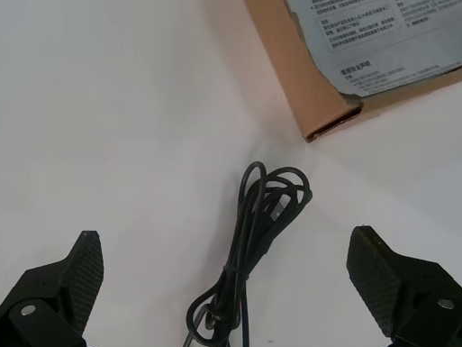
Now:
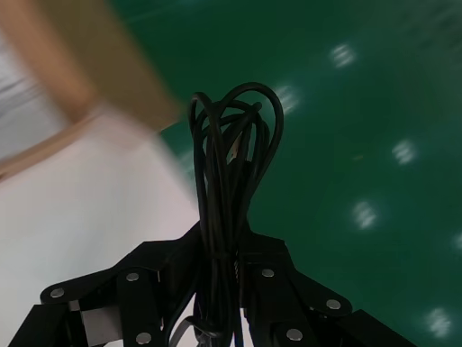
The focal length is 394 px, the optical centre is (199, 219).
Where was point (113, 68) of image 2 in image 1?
out of view
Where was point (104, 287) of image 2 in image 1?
on the gripper
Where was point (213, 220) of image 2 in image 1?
moved
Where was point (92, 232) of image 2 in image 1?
out of view
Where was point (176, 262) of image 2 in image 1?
on the gripper
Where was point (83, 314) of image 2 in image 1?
on the gripper
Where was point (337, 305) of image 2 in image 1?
on the gripper
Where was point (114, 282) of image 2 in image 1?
on the gripper
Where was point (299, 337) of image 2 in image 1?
on the gripper
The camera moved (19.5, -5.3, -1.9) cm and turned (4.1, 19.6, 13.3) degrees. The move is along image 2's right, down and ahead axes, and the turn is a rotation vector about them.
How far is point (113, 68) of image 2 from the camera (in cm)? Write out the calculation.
Match in image 1: out of view, so can't triangulate
Depth ~ 39.2 cm
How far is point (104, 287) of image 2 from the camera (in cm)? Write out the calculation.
Match in image 1: it moves with the camera, so can't triangulate
Depth ~ 11.2 cm
